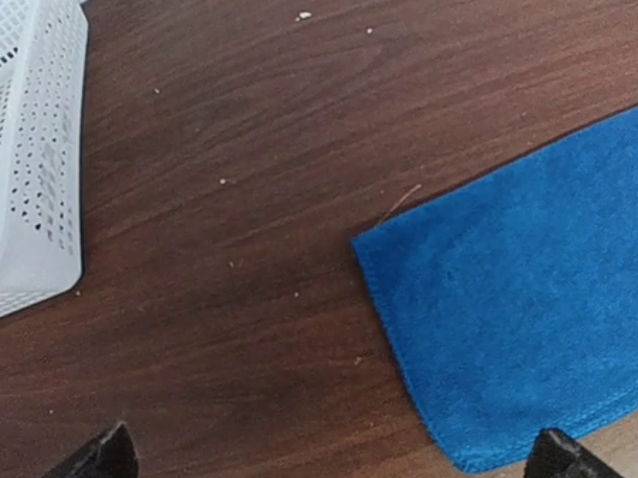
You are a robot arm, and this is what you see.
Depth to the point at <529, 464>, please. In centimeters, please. approximately 9.3 cm
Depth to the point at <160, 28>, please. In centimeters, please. approximately 37.0 cm
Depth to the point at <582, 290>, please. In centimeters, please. approximately 21.7 cm
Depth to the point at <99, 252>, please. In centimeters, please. approximately 30.8 cm
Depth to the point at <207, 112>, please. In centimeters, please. approximately 32.1 cm
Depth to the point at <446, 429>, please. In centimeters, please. approximately 21.6 cm
